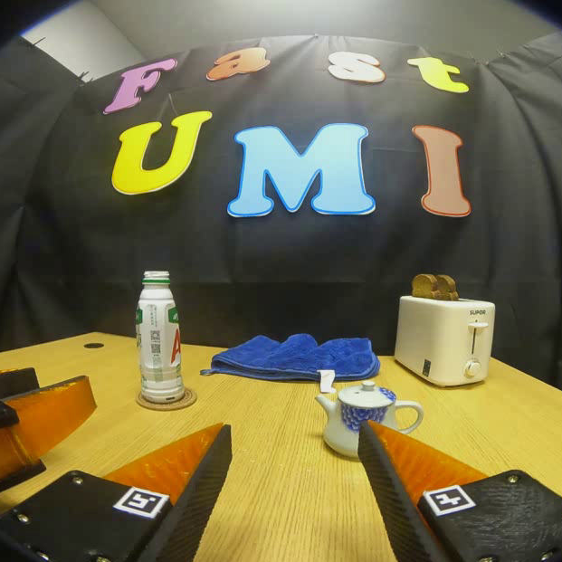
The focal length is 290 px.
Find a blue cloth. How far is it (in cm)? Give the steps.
Location: (263, 358)
Opposite edges: (212, 358), (375, 356)
Size in the image = √((375 − 212)² + (358 − 356)²) = 163 px
True size ≈ 32.2 cm
Depth = focal length × true size / size in the image = 290 × 32.2 / 163 = 57.3 cm
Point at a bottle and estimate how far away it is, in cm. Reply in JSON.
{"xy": [159, 331], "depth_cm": 36.1}
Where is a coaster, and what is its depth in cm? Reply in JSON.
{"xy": [187, 399], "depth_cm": 39.2}
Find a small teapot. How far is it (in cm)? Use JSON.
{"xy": [368, 404], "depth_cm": 24.6}
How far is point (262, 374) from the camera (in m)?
0.517
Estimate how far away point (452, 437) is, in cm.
26.5
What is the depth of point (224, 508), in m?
0.173
